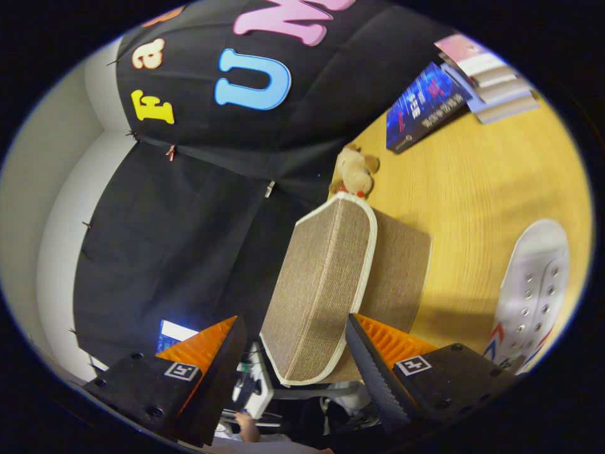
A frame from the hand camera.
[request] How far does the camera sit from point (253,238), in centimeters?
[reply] About 108.7 centimeters from the camera.
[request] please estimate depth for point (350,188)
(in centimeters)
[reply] That's 53.7 centimeters.
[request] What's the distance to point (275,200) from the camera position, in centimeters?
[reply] Roughly 116.9 centimeters from the viewpoint.
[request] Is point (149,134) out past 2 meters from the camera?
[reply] No
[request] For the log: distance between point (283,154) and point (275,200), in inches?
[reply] Close to 11.8 inches.
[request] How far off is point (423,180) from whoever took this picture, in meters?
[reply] Looks like 0.334 meters.
